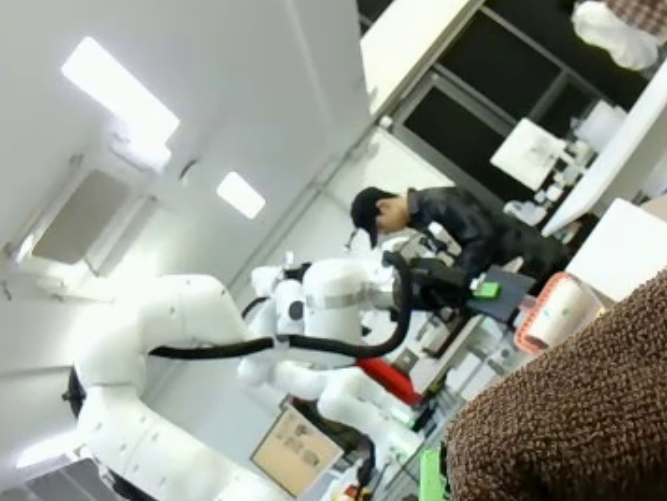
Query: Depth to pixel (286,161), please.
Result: 5.23 m.
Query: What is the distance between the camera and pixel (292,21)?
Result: 3.75 m.
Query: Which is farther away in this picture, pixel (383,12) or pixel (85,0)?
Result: Pixel (383,12).
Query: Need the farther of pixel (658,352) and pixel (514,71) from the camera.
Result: Pixel (514,71).
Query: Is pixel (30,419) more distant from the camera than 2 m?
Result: Yes.
